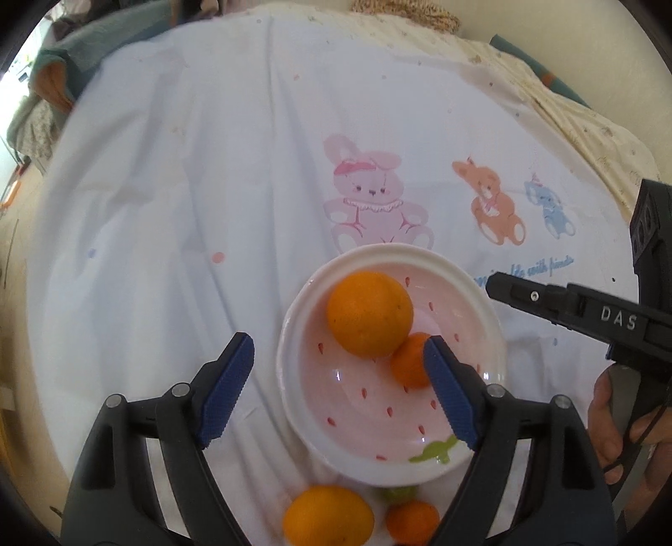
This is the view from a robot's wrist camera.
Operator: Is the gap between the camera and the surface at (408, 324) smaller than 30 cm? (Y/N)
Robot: Y.
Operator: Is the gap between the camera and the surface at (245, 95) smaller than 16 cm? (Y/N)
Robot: N.
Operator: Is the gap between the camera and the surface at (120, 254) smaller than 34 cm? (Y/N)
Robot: Y.
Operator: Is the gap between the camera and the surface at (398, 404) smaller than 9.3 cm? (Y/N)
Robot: N.
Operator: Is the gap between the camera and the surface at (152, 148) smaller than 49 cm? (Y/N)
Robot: Y.
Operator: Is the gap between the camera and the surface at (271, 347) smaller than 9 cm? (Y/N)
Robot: N.
